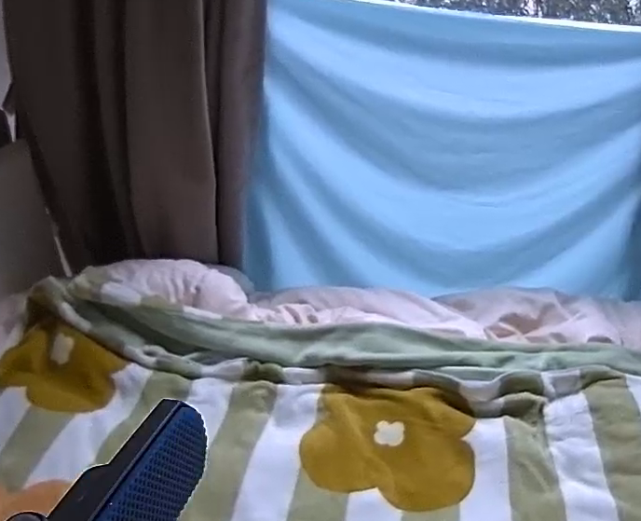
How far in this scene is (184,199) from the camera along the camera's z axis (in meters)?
1.093

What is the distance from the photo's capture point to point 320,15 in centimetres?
110.9

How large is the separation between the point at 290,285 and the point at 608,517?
2.897 ft

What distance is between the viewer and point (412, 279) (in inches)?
49.60

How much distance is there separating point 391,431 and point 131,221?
26.94 inches

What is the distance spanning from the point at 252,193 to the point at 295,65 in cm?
29.7

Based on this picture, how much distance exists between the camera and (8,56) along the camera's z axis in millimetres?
1037

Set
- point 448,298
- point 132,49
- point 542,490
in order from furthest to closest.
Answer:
point 448,298 > point 132,49 > point 542,490

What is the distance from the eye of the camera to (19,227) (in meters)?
1.228

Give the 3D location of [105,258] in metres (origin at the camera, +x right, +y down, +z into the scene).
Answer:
(-0.501, -0.004, 1.270)

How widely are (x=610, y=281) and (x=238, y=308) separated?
0.801 m

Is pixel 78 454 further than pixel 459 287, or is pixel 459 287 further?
pixel 459 287

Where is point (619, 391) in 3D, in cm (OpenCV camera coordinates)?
(45.6, 20.8, 79.0)

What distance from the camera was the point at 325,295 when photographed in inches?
48.35

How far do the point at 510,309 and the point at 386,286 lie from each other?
11.85 inches

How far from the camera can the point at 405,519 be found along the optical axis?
2.334 feet

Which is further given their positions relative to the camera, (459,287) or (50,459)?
(459,287)

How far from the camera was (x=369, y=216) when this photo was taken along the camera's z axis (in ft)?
4.065

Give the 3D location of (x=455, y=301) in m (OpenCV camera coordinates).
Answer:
(0.274, 0.084, 1.154)

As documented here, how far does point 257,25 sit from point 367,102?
0.304 meters

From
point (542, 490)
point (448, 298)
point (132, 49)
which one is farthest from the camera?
point (448, 298)

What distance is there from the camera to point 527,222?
115.6 centimetres

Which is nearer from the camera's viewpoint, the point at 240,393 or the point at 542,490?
the point at 542,490
